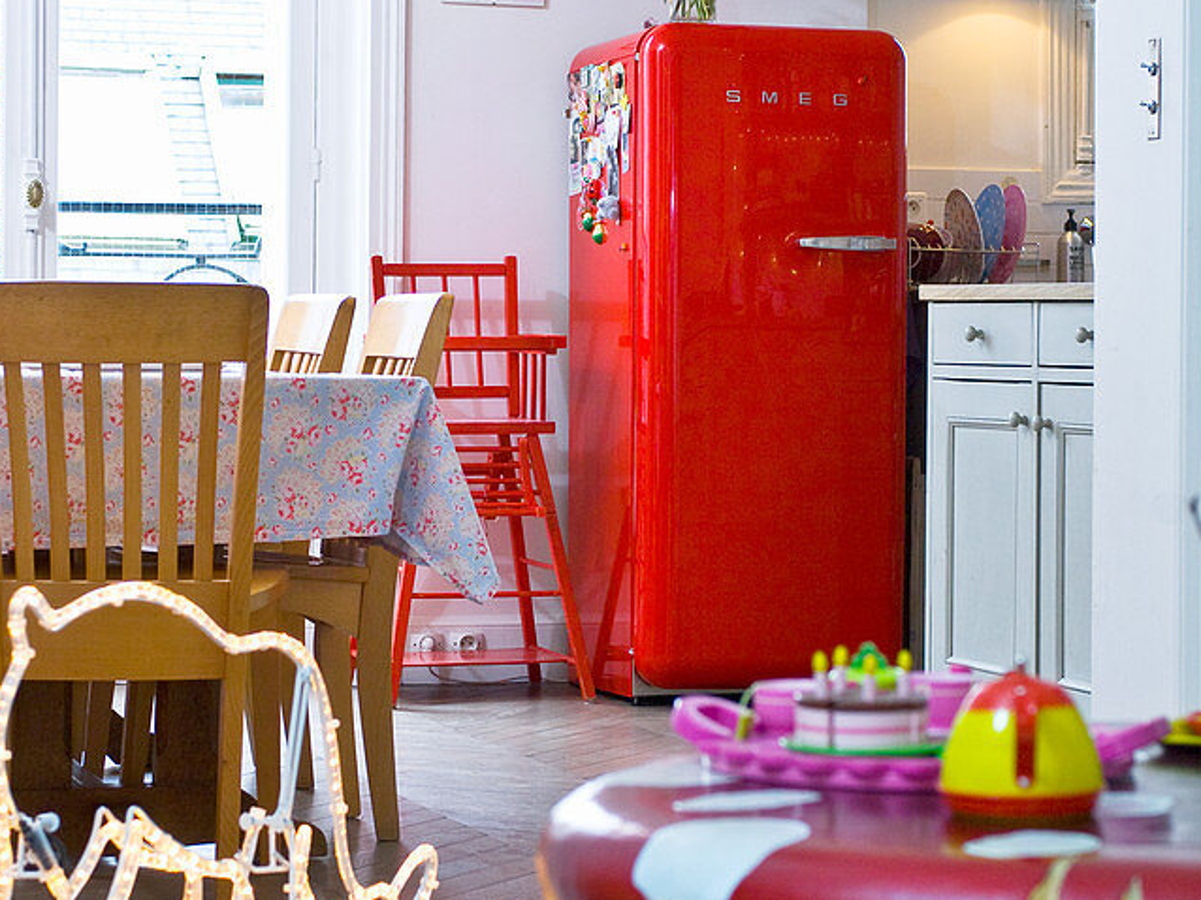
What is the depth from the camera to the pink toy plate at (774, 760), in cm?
131.2
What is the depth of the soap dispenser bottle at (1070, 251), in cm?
590.2
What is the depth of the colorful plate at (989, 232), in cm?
587.1
